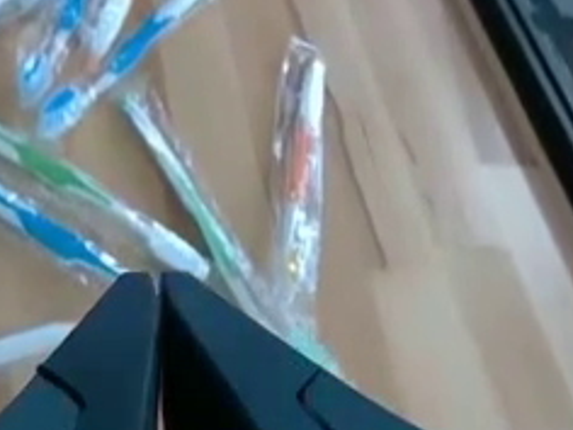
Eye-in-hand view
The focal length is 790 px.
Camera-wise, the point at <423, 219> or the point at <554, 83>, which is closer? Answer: the point at <423, 219>
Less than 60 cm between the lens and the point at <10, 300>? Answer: yes
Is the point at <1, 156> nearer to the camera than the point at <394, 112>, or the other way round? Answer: the point at <1, 156>
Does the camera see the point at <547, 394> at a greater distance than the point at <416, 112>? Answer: no
